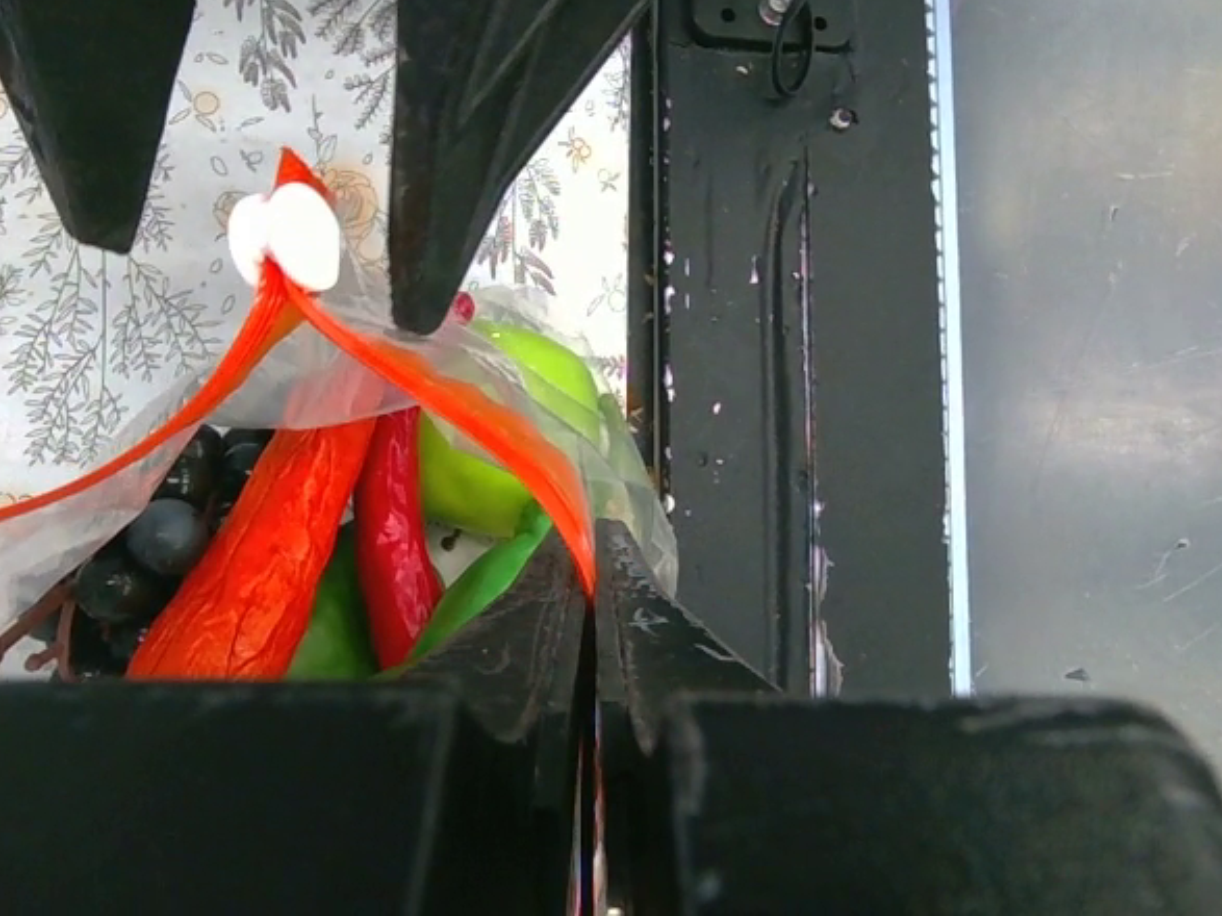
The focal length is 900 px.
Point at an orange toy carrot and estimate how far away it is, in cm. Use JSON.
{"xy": [227, 629], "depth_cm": 21.2}
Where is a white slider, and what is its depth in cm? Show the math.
Location: (284, 227)
Edges: (227, 237), (340, 237)
Apparent span = 340 − 227 = 113 px
True span ≈ 1.6 cm
Depth = focal length × true span ÷ apparent span = 900 × 1.6 ÷ 113 = 12.7 cm
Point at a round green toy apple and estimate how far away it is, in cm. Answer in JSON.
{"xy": [473, 494], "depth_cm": 28.0}
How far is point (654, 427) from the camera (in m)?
0.36
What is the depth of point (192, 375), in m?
0.33
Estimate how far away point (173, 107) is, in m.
0.34
